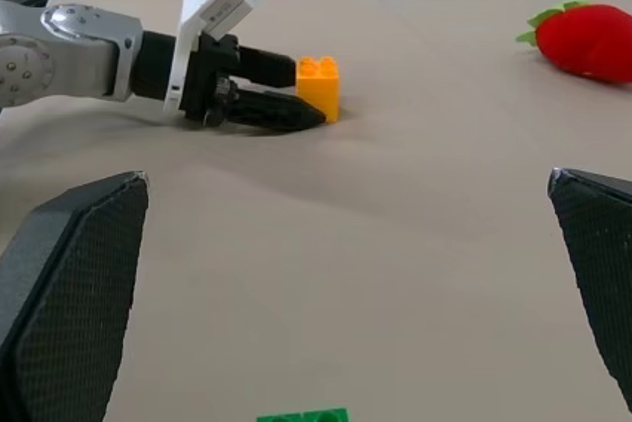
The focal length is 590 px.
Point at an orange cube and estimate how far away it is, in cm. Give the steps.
Location: (316, 80)
Edges: (297, 89), (338, 89)
Size in pixels = 338 - 297 = 41 px
Real size ≈ 2.9 cm
Depth = focal length × real size / size in pixels = 590 × 2.9 / 41 = 41.7 cm
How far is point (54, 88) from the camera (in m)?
0.38
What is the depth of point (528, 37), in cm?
54.1
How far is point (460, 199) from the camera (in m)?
0.35
